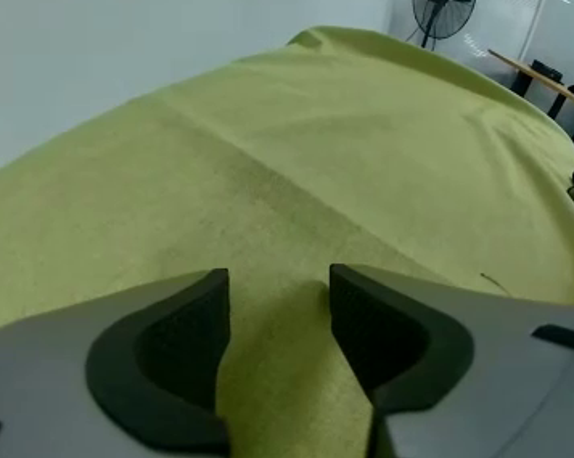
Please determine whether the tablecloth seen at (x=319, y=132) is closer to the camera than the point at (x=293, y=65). Yes
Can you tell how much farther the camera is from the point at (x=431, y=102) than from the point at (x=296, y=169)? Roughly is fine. 4 inches.
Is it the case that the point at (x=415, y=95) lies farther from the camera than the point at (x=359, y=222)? Yes
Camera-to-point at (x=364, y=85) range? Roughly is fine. Somewhere near 11 inches.
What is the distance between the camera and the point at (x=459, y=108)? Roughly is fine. That's 11 inches.
